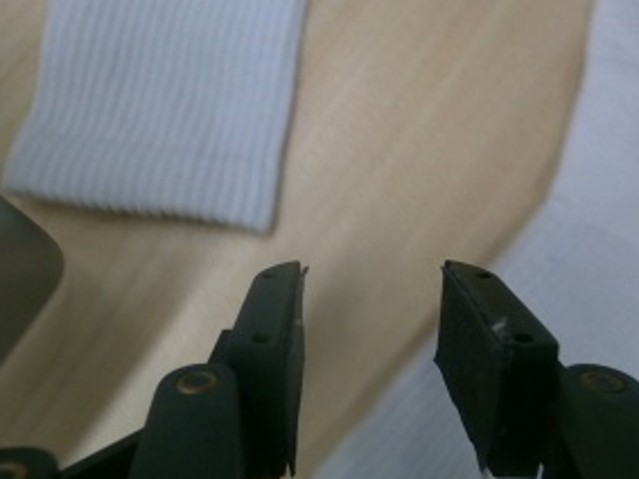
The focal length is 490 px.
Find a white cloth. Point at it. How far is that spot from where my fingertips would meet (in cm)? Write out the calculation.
Where the fingertips would meet: pixel (367, 303), depth ≈ 11.4 cm
White cloth: pixel (150, 138), depth ≈ 13.8 cm
Ahead = object depth - fingertip depth = 13.8 - 11.4 = 2.4 cm
Right of the fingertips ≈ -5.9 cm
Down from the fingertips ≈ -4.5 cm
Straight-line distance = √(ahead² + right² + down²) = √(2.4² + (-5.9)² + (-4.5)²) = 7.8 cm
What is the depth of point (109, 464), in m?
0.061
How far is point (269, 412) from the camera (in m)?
0.072
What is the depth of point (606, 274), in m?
0.139
